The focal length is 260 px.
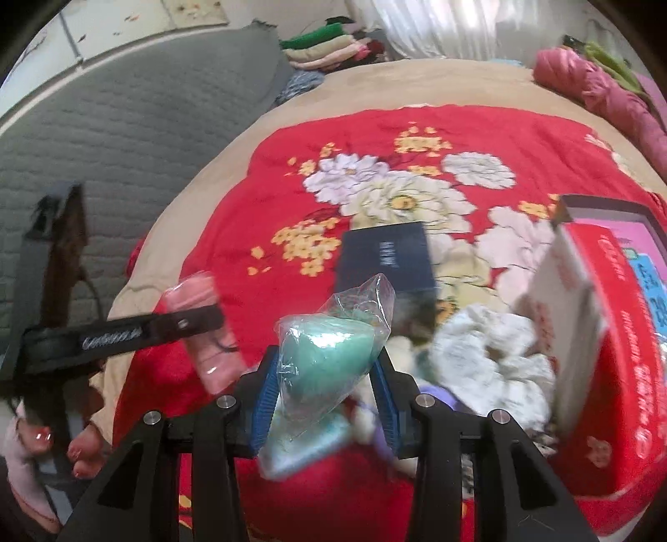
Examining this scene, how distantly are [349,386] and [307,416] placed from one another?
28 mm

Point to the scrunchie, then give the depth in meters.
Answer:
(496, 358), 0.144 meters

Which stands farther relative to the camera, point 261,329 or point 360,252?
point 261,329

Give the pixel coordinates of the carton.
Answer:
[600, 346]

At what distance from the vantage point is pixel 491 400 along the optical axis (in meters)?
0.112

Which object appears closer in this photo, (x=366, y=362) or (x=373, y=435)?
(x=366, y=362)

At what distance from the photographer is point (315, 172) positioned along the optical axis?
42.0 centimetres

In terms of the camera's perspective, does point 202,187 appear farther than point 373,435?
Yes

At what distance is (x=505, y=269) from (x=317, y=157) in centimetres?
37.7

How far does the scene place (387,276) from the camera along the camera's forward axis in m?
0.175

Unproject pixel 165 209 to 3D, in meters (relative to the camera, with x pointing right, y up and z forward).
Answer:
(-0.427, 0.198, 0.554)

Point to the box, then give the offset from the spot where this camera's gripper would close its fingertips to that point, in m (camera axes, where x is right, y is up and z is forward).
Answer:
(385, 258), offset (0.041, 0.056, 0.056)

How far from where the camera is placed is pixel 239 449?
6.3 cm

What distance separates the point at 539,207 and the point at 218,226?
45.9cm

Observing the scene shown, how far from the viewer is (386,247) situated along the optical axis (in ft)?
0.633

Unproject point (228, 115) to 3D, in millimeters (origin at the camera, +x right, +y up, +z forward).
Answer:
(-379, 644, 768)

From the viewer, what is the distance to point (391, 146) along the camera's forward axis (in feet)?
1.295

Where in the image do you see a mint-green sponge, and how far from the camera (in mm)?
(329,354), 100 mm

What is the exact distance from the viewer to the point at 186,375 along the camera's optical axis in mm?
238

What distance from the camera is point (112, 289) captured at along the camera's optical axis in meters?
0.413

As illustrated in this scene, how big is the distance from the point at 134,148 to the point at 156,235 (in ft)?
0.909
